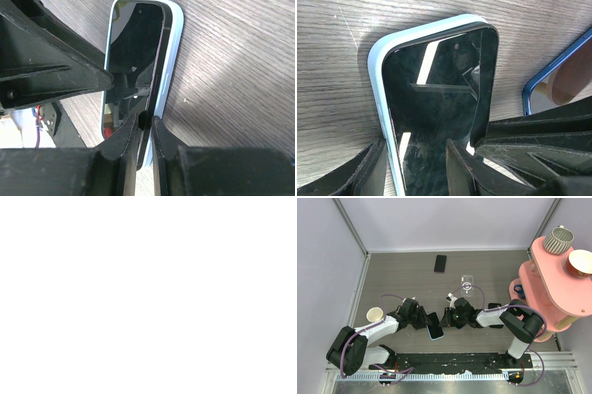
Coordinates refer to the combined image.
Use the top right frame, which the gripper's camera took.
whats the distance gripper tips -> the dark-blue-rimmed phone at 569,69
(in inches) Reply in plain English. The gap between the jaw tips and the dark-blue-rimmed phone at 569,69 is about 7.1 inches.
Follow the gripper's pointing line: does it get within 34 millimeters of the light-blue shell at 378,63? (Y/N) N.
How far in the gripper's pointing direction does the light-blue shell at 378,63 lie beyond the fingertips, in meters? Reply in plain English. The remaining forward travel before the fingers are even with the light-blue shell at 378,63 is 0.008 meters.
